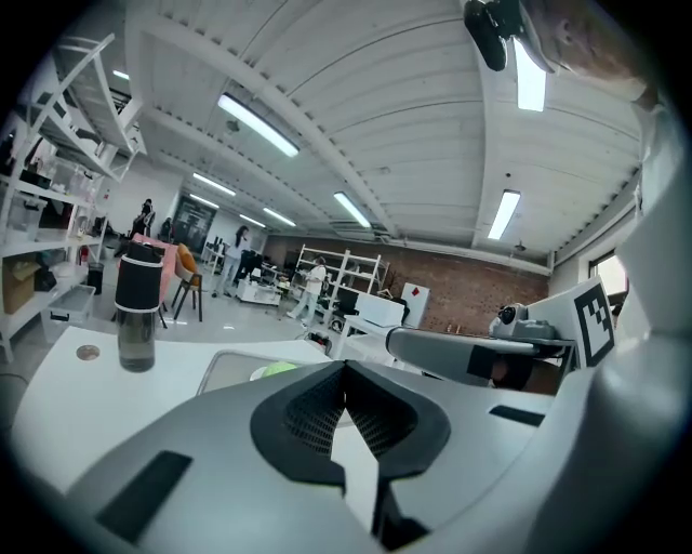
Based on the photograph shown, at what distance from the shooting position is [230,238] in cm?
508.2

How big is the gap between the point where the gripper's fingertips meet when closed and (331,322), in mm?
3751

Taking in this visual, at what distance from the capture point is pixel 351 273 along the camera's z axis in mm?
4137

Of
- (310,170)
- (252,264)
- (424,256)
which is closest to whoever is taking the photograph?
(310,170)

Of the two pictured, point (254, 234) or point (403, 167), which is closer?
point (403, 167)

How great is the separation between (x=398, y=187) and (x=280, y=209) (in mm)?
4084

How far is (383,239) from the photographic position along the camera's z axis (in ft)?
13.84

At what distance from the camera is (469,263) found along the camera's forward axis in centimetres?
319.5

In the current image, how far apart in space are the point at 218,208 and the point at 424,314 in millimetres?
7023

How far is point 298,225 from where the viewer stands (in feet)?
17.81

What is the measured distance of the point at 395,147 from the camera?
68.70 inches

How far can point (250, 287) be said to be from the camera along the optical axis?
10.633ft

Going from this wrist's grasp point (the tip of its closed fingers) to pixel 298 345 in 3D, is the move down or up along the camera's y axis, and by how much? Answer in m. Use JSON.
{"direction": "down", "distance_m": 0.228}

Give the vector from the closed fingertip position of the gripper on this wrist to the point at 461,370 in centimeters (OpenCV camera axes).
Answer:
(6.9, 0.7, -2.4)

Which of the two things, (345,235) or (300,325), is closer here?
(300,325)

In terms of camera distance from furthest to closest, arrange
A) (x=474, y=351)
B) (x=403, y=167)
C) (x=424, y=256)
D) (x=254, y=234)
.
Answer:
1. (x=254, y=234)
2. (x=424, y=256)
3. (x=403, y=167)
4. (x=474, y=351)

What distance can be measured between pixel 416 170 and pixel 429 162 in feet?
0.82

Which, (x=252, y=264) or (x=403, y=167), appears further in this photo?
(x=252, y=264)

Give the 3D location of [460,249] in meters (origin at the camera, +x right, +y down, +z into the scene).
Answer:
(2.542, -0.640, 3.124)

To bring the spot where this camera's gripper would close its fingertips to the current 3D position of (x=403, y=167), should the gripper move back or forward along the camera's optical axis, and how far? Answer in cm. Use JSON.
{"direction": "forward", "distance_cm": 192.3}

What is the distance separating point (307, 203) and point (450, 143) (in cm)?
360.8

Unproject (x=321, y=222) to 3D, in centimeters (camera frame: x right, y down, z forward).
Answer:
(-72.0, -181.5, 509.2)

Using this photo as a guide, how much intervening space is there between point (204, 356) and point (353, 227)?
4.45m

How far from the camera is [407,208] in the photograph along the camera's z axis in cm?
306.1

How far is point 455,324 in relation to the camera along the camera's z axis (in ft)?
10.20

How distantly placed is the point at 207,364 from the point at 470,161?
9.097 feet

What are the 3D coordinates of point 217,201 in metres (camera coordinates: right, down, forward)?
(-4.310, -2.630, 4.479)
